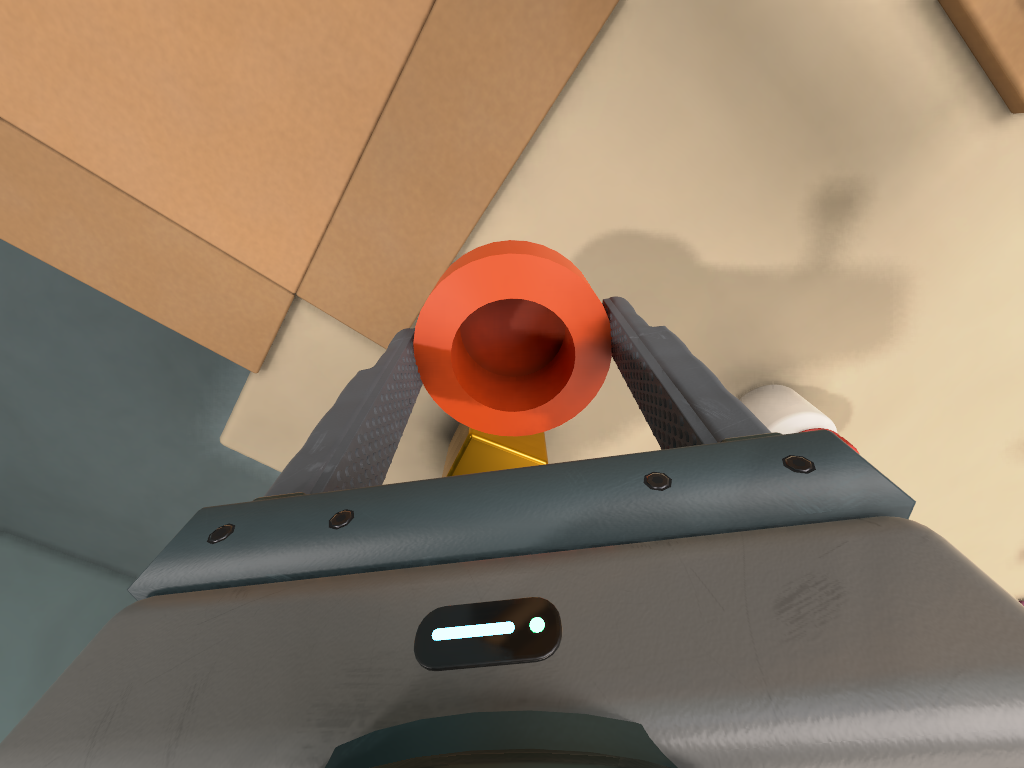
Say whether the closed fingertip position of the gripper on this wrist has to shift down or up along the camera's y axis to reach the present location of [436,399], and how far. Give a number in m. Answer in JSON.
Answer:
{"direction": "down", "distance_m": 0.033}

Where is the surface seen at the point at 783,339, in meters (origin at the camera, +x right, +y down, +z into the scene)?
(0.240, -0.039, 0.355)

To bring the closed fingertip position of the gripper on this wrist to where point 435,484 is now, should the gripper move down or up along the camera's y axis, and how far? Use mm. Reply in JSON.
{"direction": "down", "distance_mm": 45}

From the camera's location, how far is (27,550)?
150.6cm

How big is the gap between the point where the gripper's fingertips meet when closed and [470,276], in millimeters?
45

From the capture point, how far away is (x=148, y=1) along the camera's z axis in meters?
0.241

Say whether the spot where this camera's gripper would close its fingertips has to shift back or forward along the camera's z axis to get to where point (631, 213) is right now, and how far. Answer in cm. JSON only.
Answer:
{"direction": "forward", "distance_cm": 9.9}

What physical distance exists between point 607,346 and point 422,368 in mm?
88

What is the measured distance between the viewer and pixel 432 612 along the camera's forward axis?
55mm

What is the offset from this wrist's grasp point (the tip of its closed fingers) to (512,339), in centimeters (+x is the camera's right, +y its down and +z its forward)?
(0.0, 0.0, 1.6)

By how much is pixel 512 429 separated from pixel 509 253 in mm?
89

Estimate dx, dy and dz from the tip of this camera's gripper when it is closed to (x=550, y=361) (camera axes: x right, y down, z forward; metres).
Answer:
(0.022, 0.012, 0.023)

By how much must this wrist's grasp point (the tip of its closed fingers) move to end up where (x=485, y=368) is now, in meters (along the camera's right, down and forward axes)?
(-0.015, 0.016, 0.025)

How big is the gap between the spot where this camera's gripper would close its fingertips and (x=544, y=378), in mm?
31

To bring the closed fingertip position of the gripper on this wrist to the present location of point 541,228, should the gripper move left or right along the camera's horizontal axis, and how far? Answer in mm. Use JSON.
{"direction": "right", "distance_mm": 23}

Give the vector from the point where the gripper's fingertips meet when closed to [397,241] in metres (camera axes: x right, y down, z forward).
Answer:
(-0.087, -0.084, 0.100)

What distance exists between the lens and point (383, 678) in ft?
0.161

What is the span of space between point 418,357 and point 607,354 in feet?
0.294

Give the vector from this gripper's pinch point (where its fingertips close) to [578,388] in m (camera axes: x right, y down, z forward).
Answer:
(0.033, 0.027, -0.010)

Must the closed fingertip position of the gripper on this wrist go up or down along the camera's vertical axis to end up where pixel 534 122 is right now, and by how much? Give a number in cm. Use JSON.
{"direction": "up", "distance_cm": 15.1}
